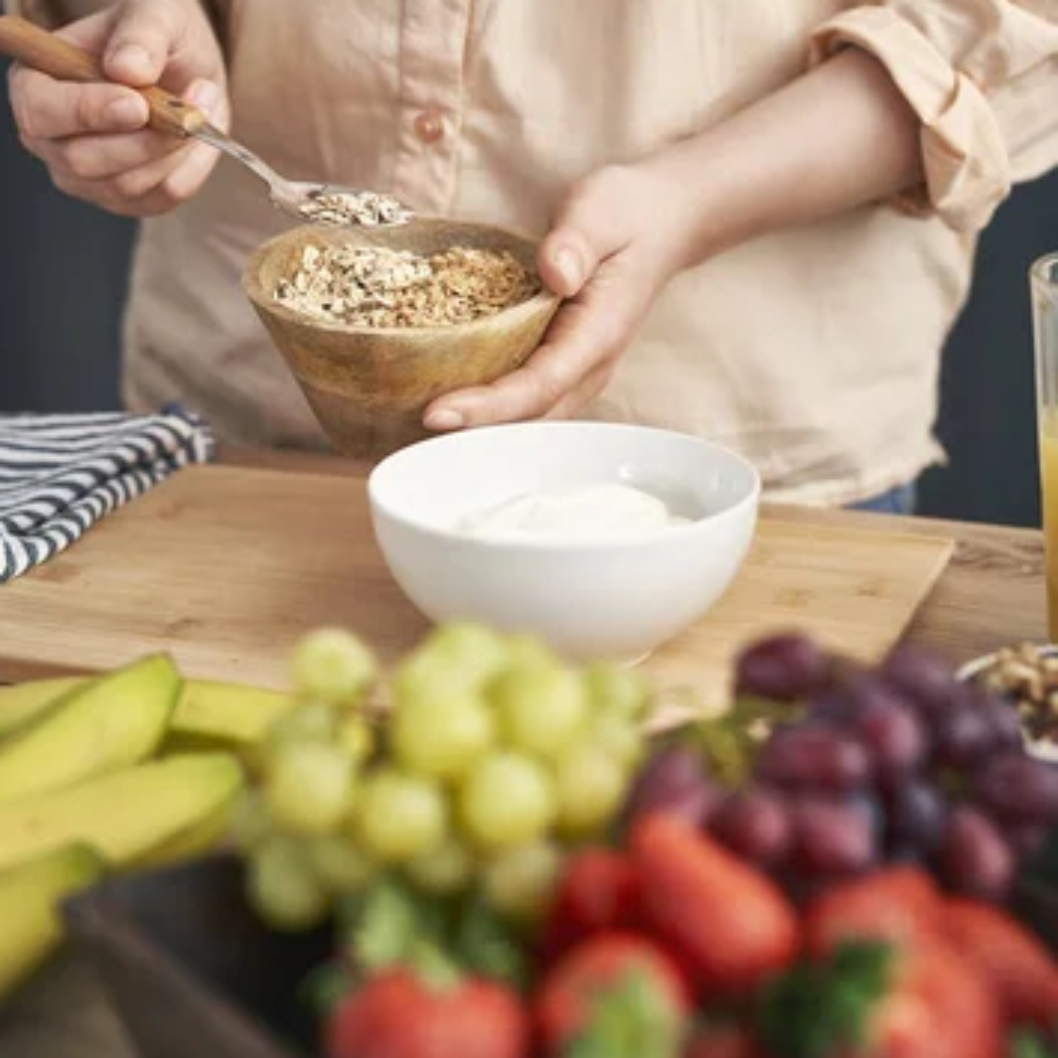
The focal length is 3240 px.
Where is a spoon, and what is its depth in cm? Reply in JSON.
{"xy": [192, 126], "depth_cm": 136.9}
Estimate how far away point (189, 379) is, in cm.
160.6
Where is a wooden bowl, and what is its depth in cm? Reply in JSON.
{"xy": [391, 359], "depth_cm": 129.0}
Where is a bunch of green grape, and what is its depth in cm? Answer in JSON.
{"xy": [436, 773], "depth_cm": 89.1}
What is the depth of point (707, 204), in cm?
139.7
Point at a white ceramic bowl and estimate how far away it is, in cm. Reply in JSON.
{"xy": [564, 573], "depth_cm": 117.5}
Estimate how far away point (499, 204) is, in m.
1.479
